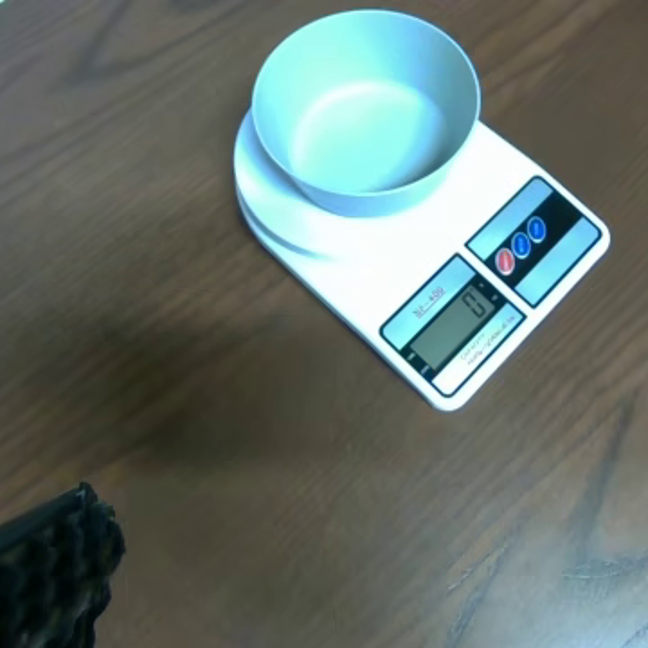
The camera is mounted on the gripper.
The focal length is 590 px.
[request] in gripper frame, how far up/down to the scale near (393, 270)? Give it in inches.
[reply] down: 2.0
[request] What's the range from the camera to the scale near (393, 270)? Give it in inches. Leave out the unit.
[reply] 13.3
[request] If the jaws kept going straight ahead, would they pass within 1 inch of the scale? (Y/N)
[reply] N.
